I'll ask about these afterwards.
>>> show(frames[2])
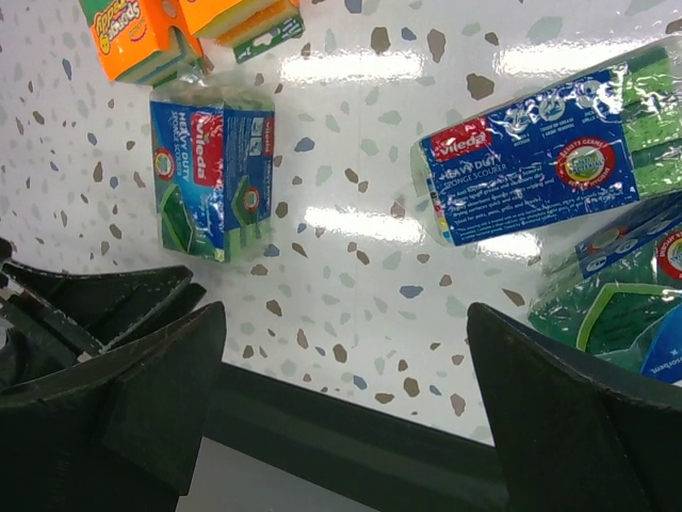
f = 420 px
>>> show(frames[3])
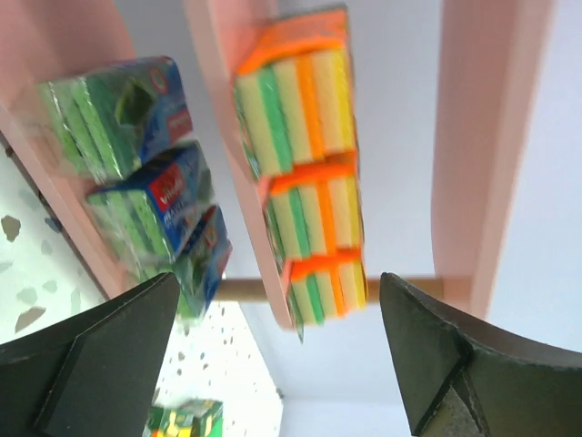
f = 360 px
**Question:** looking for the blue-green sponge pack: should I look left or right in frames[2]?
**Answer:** left

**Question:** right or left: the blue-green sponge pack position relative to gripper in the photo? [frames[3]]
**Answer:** left

